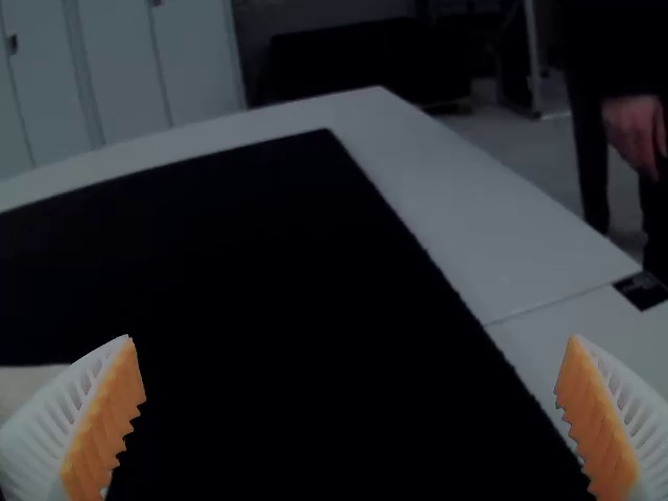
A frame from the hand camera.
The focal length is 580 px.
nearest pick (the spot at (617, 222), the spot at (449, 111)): the spot at (617, 222)
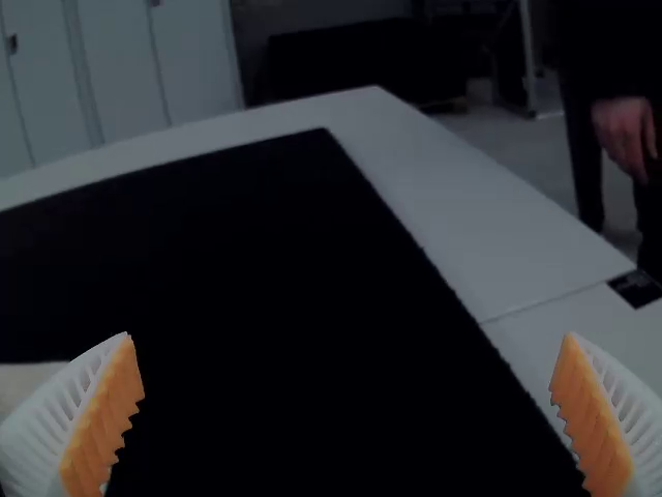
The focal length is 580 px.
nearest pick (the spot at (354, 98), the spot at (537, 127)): the spot at (354, 98)
